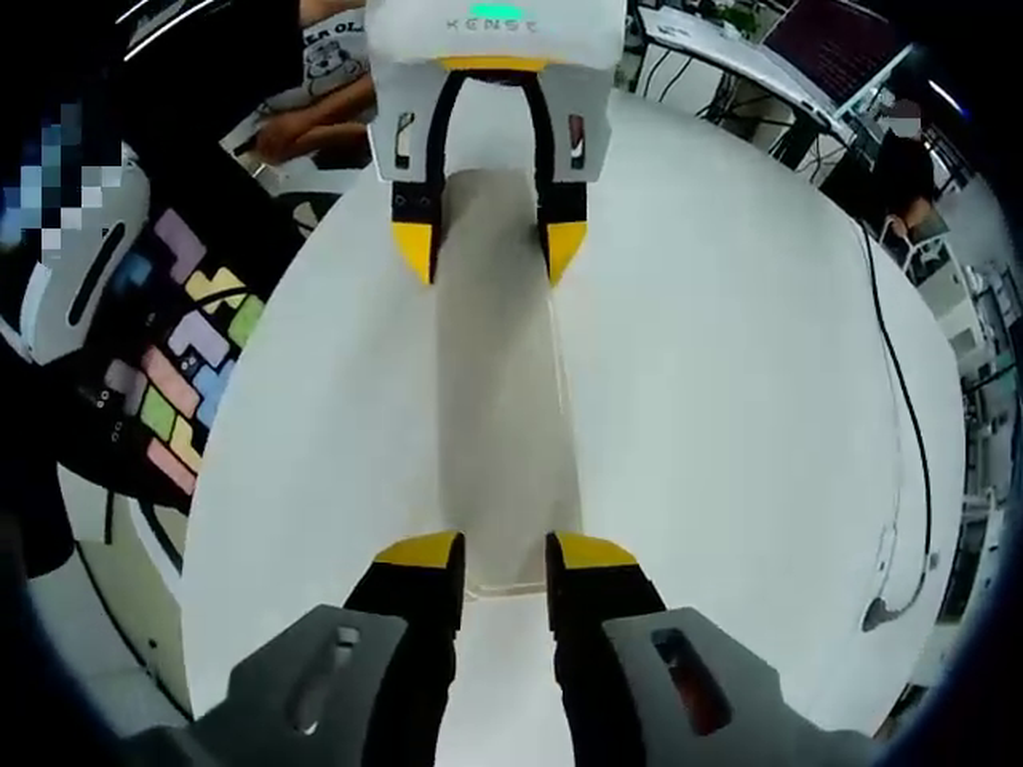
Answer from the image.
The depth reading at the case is 136mm.
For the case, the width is 52mm.
